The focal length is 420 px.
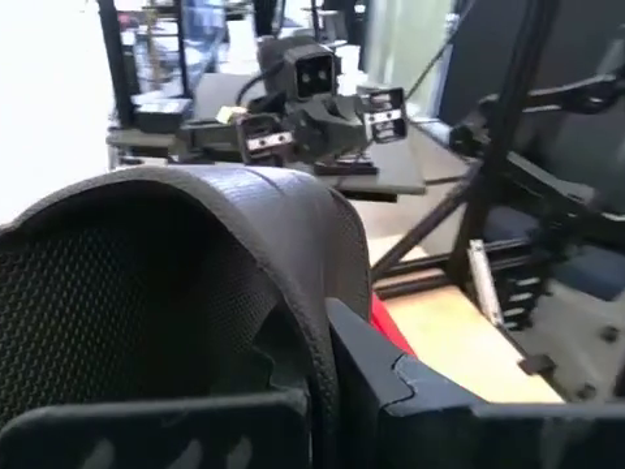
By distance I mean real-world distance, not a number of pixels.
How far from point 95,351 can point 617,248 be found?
192.6 centimetres

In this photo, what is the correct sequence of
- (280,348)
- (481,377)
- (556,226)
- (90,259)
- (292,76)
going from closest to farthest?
(280,348)
(90,259)
(292,76)
(481,377)
(556,226)

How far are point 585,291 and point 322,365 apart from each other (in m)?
1.79

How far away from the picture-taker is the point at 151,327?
13.1 centimetres

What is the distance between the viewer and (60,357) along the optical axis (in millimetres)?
113

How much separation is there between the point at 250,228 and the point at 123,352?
0.255 feet

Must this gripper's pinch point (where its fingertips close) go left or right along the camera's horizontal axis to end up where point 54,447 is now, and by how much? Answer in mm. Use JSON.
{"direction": "left", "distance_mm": 22}

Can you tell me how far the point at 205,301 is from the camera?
142mm

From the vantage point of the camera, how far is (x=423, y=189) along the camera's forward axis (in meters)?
1.10

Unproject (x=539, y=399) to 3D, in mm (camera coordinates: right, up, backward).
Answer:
(346, -253, -671)

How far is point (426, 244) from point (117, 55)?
0.93 metres

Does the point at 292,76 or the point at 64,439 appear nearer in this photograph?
the point at 64,439

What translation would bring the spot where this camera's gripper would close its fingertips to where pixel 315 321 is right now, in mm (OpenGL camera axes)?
(0, 4, 32)

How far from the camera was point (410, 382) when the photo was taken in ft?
0.21

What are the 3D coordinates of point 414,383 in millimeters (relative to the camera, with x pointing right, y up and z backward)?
(15, -22, -64)

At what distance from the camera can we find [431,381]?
0.07 meters

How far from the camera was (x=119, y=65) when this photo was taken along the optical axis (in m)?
1.09

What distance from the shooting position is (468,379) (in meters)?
0.69

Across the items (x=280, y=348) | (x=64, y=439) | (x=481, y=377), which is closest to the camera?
(x=64, y=439)

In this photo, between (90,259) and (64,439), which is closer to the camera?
(64,439)

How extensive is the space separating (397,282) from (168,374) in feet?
2.54

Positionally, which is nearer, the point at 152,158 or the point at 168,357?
the point at 168,357

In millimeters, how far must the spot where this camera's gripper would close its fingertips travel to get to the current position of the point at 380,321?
395

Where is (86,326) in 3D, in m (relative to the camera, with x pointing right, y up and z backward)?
(-0.066, -0.027, -0.117)

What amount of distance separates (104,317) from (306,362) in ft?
0.26

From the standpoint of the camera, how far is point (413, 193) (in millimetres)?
1102

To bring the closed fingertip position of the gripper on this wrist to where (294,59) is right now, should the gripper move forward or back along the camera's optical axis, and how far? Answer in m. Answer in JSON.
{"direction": "forward", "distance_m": 0.348}
